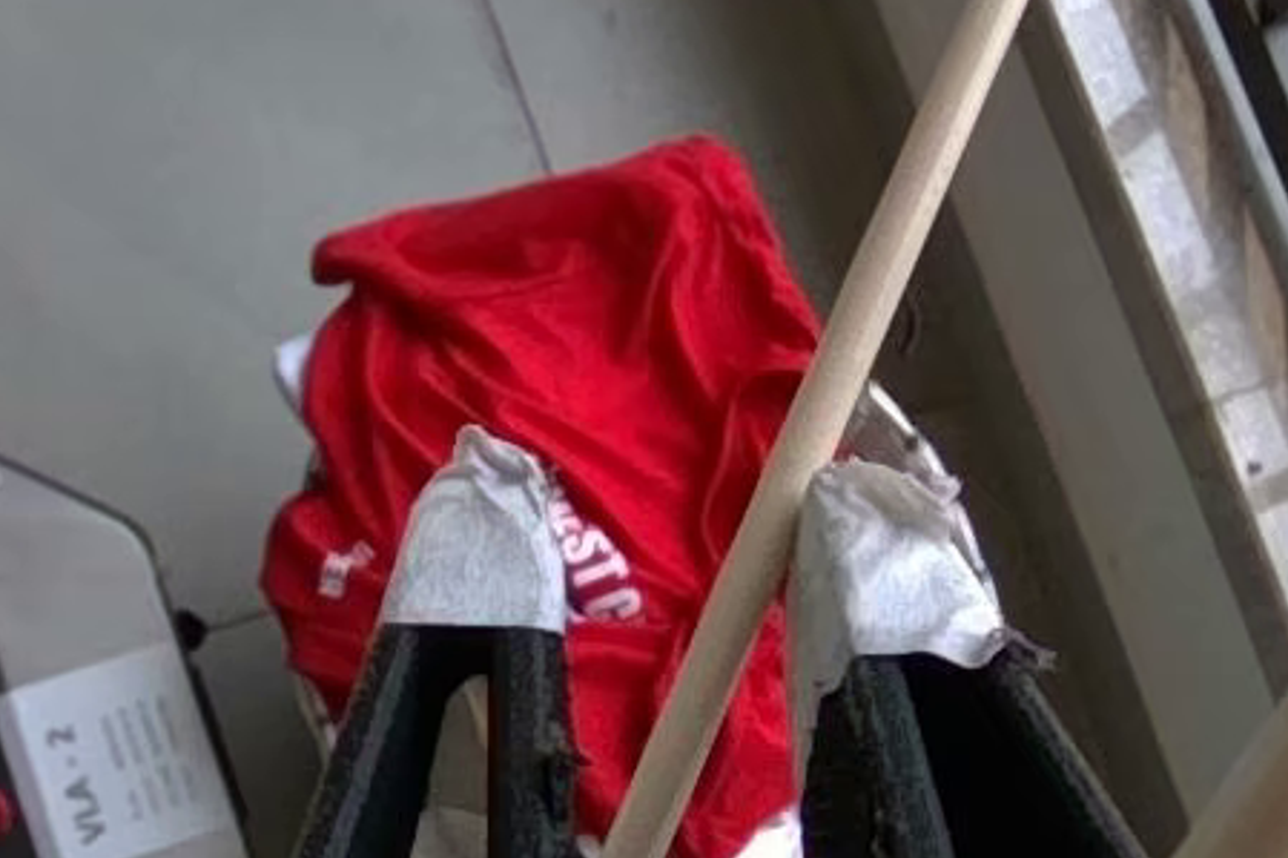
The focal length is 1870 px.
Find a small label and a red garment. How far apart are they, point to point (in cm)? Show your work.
Small label: at (121, 787), depth ≈ 97.2 cm
Red garment: at (569, 314), depth ≈ 93.8 cm
Difference across the image ≈ 33.4 cm
Depth difference = 97.2 - 93.8 = 3.4 cm
Total distance = sqrt(difference across the image^2 + depth difference^2) = sqrt(33.4^2 + 3.4^2) = 33.6 cm
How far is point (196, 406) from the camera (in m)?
1.285
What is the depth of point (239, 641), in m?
1.261
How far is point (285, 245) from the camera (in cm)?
131.8
